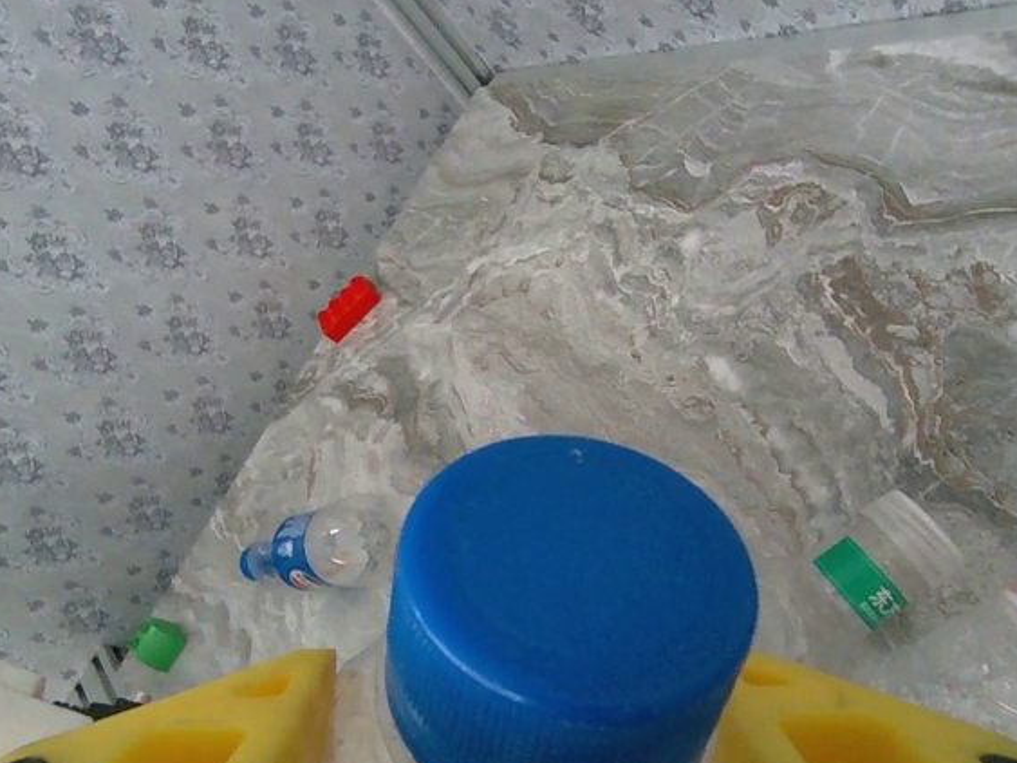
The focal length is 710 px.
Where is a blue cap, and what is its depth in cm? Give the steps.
Position in the image: (571, 615)
Edges: (395, 564), (723, 706)
Span in the image = sqrt((723 - 395)^2 + (706 - 564)^2) = 357 px
Physical span ≈ 3.3 cm
Distance from the camera = focal length * physical span / span in the image = 710 * 3.3 / 357 = 6.6 cm
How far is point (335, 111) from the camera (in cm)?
72.4
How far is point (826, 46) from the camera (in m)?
0.493
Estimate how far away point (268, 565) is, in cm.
53.2
